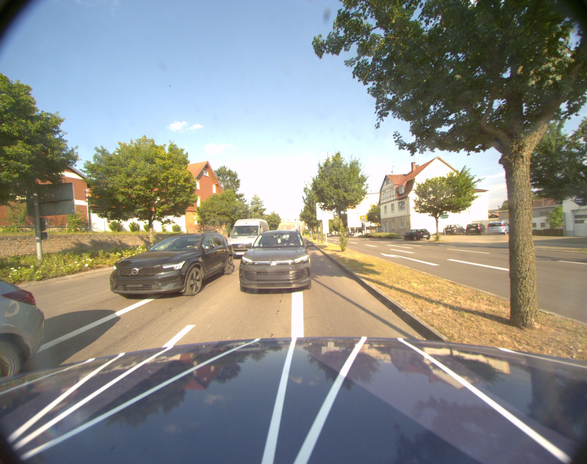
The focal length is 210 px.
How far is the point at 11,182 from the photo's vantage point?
266 inches

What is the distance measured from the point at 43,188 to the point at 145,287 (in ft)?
29.7

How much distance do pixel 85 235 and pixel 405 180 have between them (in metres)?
42.9

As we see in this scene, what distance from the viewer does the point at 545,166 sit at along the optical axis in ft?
39.0

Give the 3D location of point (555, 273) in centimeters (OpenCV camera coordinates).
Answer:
(875, 131, 692)

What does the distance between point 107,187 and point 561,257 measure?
25632mm

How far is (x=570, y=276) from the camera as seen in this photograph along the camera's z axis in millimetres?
6517

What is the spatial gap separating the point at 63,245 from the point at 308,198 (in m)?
21.7

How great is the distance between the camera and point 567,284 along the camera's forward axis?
18.6ft

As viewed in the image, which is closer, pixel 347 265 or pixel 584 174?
pixel 347 265

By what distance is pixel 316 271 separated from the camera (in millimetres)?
8631

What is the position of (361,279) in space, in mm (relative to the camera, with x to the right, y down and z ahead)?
(2079, 1397, 6389)

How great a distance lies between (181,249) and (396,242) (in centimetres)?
2357

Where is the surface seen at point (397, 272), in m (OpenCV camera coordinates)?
(3.57, 1.35, 7.19)

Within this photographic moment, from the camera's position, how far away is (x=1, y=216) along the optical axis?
51.6 ft

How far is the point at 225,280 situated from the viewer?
292 inches

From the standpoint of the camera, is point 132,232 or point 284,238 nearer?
point 284,238

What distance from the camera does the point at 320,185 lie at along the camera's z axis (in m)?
12.1

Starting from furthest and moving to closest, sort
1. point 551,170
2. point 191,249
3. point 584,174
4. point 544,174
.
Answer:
point 544,174 > point 551,170 > point 584,174 > point 191,249

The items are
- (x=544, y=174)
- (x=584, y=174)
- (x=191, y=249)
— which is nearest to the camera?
(x=191, y=249)

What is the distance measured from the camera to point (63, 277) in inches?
315

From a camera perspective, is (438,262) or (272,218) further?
(272,218)

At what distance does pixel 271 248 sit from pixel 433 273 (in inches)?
235
